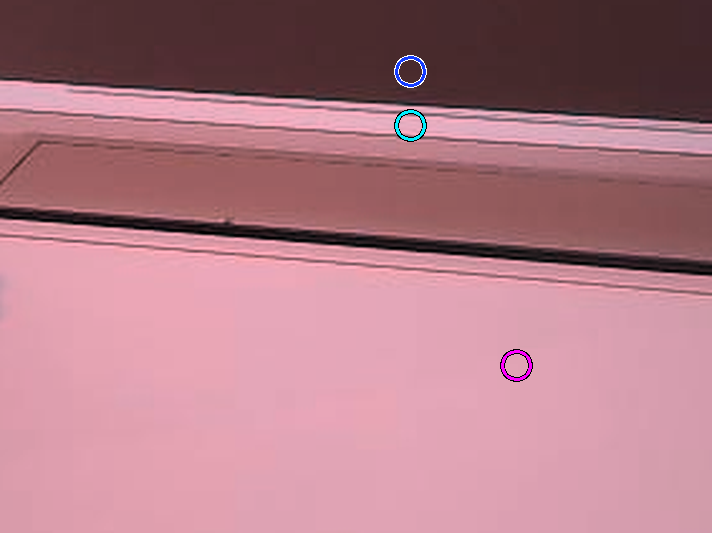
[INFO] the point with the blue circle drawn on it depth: 608mm
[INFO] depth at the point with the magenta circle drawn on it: 440mm
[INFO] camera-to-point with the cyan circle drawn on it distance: 623mm
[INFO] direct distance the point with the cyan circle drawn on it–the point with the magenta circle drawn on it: 218mm
